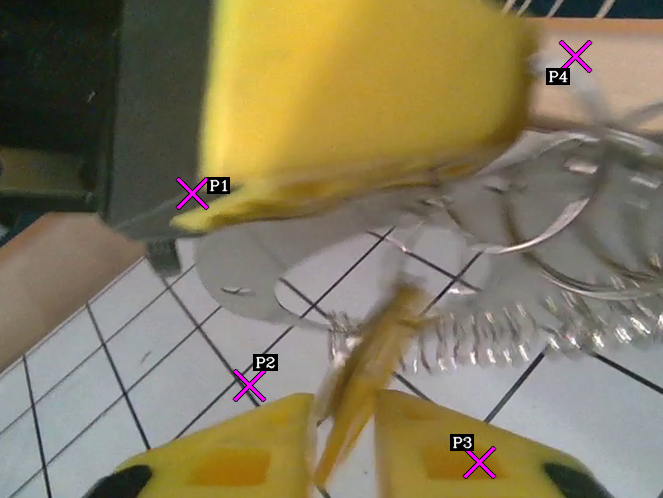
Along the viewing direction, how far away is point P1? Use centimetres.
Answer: 6.0
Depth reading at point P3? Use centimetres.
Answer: 7.1
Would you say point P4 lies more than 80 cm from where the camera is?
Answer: No.
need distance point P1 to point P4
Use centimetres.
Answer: 48.5
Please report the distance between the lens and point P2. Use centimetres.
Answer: 43.6
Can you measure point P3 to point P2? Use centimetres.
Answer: 38.9
